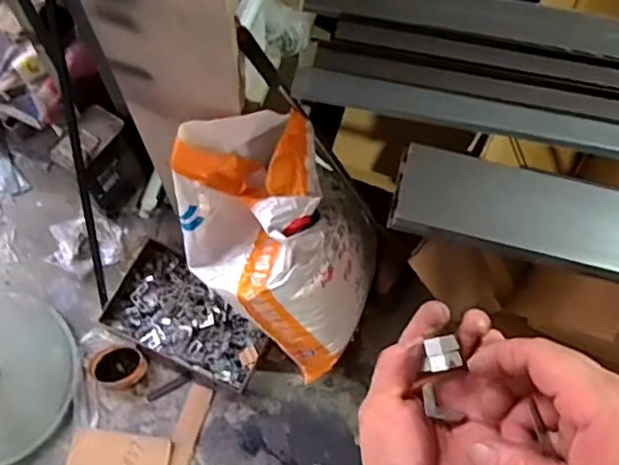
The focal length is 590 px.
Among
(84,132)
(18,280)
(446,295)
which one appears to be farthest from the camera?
(18,280)

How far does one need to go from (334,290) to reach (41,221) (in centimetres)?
88.9

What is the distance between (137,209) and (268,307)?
0.622 meters

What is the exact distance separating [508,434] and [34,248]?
1.503 metres

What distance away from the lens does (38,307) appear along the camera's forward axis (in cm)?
147.5

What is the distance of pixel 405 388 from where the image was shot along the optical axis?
0.365 m

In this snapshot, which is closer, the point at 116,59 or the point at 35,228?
the point at 116,59

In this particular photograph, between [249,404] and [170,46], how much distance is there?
89.0 cm

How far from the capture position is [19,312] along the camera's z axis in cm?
146.9

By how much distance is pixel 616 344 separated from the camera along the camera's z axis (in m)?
1.317

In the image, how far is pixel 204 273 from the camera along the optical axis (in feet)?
3.867

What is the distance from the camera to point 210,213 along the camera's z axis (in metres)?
1.141

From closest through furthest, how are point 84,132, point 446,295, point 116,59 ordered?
1. point 116,59
2. point 446,295
3. point 84,132

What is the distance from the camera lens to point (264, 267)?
114.3 cm

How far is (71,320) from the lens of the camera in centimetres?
148.7

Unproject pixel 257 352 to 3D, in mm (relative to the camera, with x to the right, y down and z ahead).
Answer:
(-128, 297, 1455)

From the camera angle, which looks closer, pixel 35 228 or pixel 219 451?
pixel 219 451

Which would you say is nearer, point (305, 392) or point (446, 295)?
point (446, 295)

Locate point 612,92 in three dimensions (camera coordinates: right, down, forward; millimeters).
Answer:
(388, -179, 755)

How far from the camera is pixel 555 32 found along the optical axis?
76.8 cm

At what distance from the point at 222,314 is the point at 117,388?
12.05 inches

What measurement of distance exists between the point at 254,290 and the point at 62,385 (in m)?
0.628

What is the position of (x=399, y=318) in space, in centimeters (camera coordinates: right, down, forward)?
(23.8, 22.5, 155.2)
